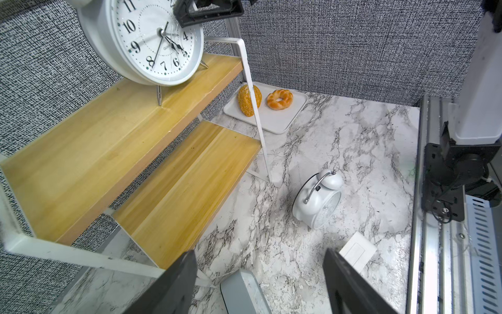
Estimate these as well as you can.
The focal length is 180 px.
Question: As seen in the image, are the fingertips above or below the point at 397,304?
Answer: above

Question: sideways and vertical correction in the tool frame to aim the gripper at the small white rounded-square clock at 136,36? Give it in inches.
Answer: 5.1 in to the left, then 4.5 in up

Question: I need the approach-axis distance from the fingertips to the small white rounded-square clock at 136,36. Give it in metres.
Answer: 0.163 m

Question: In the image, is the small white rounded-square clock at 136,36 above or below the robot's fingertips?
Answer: above

